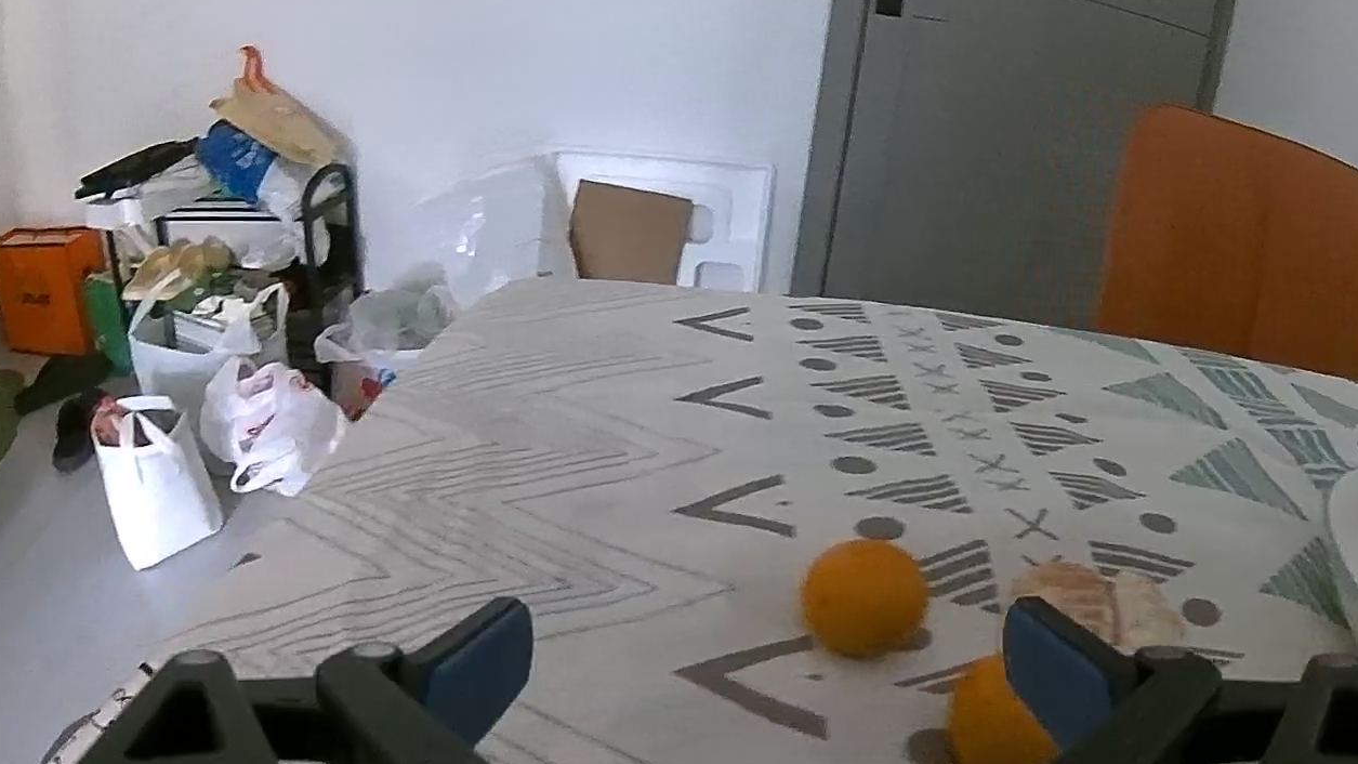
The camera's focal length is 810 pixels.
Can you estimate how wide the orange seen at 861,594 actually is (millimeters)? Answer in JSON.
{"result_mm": 38}

